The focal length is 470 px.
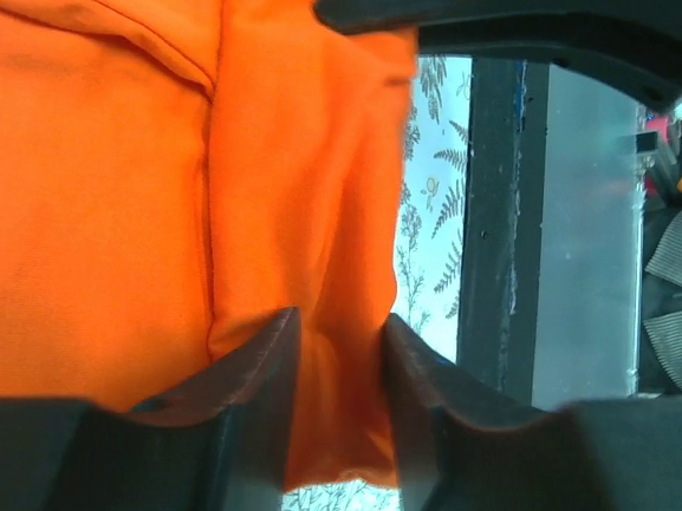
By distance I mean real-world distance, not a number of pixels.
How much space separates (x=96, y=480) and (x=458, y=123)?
265 mm

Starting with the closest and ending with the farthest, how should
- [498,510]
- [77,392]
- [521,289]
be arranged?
[498,510] < [77,392] < [521,289]

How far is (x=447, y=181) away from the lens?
0.260 metres

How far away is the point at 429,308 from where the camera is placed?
24.5 centimetres

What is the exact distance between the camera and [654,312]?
2.786 ft

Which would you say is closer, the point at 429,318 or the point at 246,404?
the point at 246,404

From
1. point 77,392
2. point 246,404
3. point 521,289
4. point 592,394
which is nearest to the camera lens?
point 246,404

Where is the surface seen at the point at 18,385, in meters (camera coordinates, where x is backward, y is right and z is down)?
(-0.103, -0.072, 0.029)

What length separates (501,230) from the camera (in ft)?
1.042

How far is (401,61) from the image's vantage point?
0.146 metres

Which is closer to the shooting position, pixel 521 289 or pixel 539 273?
pixel 521 289

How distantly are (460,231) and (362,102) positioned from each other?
0.483 feet

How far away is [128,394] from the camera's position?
0.399 feet

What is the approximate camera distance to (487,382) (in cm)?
30.1

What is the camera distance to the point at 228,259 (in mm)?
135

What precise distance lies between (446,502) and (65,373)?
93mm

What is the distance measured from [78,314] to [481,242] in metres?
0.244

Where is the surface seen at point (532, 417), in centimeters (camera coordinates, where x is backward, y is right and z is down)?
(-6.8, 2.8, 2.4)

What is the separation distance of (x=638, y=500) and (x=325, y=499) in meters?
0.180

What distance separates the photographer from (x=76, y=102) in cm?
11.2

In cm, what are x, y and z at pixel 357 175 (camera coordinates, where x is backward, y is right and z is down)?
(-14.2, 0.5, -2.4)

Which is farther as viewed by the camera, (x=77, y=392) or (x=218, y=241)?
(x=218, y=241)

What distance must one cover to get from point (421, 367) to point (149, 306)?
76mm
